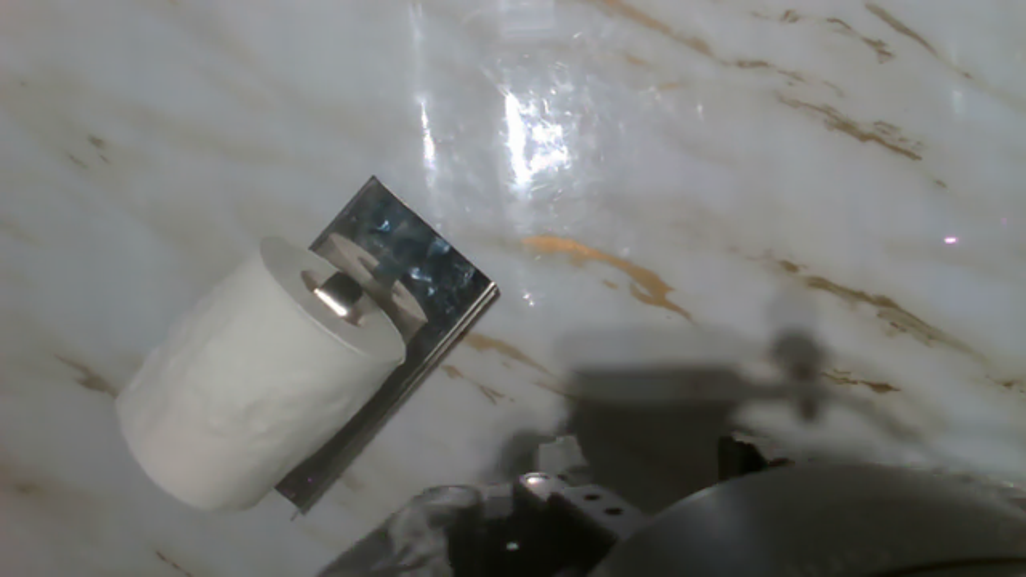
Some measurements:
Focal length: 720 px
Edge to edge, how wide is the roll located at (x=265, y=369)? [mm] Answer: approx. 111 mm
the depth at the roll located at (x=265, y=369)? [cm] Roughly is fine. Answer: approx. 32 cm
